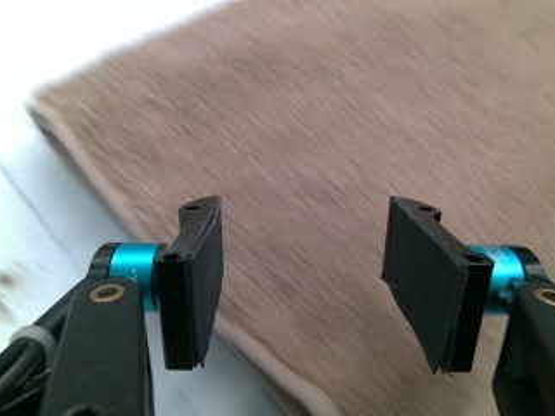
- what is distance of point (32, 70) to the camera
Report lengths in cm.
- Approximately 19.2 centimeters
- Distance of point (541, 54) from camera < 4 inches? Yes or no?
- No
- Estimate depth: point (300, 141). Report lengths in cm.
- Approximately 17.8 centimeters
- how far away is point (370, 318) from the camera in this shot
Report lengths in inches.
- Approximately 5.2 inches
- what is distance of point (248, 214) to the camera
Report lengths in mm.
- Approximately 153 millimeters
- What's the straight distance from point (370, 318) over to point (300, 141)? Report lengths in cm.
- Approximately 8.6 centimeters
